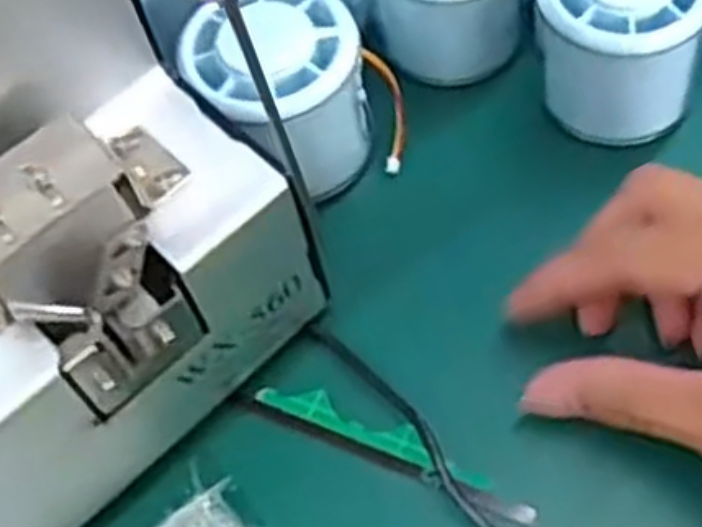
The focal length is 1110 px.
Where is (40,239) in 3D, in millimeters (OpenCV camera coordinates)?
(-75, -6, 277)

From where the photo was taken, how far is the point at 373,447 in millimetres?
342

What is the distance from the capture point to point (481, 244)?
1.270 ft

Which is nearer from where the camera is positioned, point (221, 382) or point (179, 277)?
point (179, 277)

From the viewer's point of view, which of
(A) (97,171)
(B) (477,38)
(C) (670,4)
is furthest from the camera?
(B) (477,38)

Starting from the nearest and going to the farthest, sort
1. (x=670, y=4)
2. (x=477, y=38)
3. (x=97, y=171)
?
(x=97, y=171) → (x=670, y=4) → (x=477, y=38)

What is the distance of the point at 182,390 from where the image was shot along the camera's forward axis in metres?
0.330

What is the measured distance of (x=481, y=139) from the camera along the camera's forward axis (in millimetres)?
396

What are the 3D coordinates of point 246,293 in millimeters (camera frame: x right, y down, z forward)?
(-30, 9, 327)

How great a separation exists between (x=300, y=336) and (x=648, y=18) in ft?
0.495

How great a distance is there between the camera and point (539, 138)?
15.56 inches

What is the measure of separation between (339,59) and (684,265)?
0.419 ft

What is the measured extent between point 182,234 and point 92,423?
5.7cm

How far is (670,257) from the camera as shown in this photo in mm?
299

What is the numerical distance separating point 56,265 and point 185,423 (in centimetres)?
7.9

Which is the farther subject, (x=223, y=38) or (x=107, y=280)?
(x=223, y=38)

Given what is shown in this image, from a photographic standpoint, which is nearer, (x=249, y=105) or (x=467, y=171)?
(x=249, y=105)

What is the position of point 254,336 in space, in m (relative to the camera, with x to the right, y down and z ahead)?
(-0.029, 0.022, 0.341)

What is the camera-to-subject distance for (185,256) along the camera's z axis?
0.294m

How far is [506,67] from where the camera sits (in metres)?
0.397

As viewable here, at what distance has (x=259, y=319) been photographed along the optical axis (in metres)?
0.337
